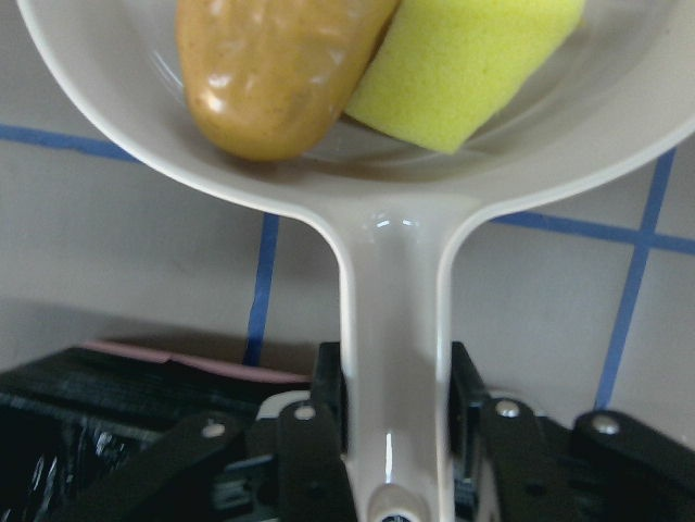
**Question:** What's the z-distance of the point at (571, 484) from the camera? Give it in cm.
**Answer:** 10.4 cm

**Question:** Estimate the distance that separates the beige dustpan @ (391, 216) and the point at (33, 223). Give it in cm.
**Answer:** 30.4 cm

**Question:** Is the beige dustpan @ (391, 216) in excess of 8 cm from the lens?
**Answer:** yes

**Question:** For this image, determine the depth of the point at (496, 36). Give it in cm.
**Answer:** 15.6 cm

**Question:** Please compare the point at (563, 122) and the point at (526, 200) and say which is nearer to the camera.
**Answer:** the point at (526, 200)

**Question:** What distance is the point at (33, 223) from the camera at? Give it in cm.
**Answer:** 34.0 cm

